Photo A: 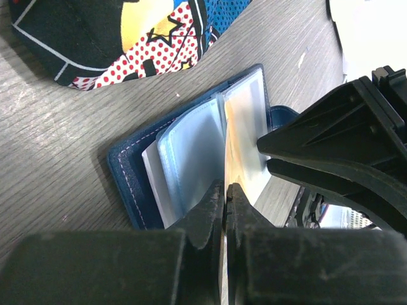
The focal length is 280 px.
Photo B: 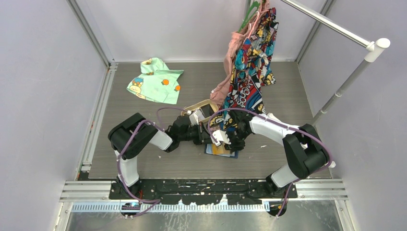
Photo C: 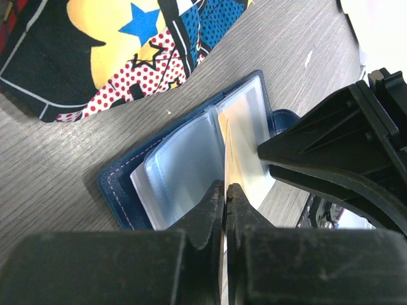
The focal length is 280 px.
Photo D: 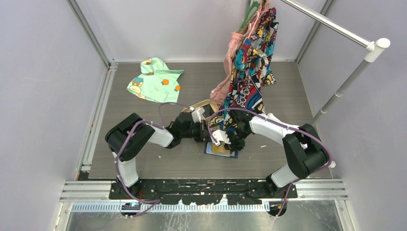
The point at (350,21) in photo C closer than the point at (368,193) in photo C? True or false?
false

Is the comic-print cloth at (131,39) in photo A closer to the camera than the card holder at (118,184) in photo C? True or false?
true

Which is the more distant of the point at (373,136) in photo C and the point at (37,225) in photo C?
the point at (373,136) in photo C

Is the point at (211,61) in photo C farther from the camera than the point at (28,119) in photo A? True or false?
true

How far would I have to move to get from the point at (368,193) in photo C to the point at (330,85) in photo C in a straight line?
28.7 cm

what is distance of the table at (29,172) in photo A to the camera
9.2 cm

